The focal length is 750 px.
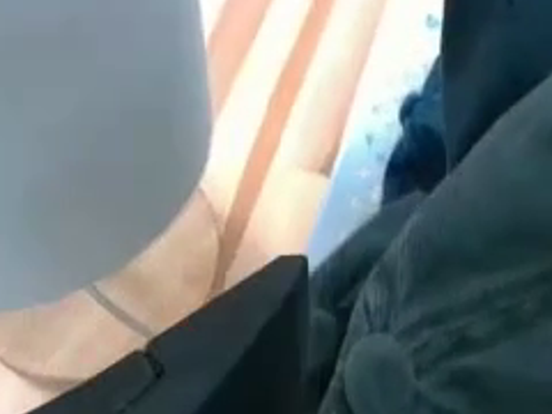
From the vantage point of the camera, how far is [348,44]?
53.3cm

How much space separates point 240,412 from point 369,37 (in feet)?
1.599

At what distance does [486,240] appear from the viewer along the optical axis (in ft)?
0.521

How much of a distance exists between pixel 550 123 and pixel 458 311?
47 millimetres

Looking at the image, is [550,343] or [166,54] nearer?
[550,343]

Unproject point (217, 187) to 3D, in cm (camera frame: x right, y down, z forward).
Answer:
(-3.5, -1.3, 48.7)

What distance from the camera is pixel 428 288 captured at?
16.2cm

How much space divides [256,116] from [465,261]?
360 mm

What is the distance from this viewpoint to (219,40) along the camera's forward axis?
0.537m

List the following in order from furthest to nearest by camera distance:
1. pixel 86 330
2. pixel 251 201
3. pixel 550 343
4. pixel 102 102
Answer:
pixel 251 201, pixel 86 330, pixel 102 102, pixel 550 343

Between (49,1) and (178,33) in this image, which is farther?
(178,33)

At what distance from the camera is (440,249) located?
0.534 ft

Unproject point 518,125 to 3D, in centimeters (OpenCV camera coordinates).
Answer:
(5.5, -1.9, 16.3)

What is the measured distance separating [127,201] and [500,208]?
137 mm

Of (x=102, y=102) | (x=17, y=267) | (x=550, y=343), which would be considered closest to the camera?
(x=550, y=343)

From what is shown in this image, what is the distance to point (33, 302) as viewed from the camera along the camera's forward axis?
274 mm

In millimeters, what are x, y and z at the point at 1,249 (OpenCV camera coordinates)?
(-81, 12, 240)

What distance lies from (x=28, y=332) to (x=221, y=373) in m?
0.371

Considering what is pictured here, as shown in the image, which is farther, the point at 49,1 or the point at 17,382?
the point at 17,382

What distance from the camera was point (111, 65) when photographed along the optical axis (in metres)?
0.203

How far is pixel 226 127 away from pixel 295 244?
0.316 feet

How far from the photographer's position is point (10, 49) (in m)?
0.172

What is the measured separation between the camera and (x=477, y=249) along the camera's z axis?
0.523ft
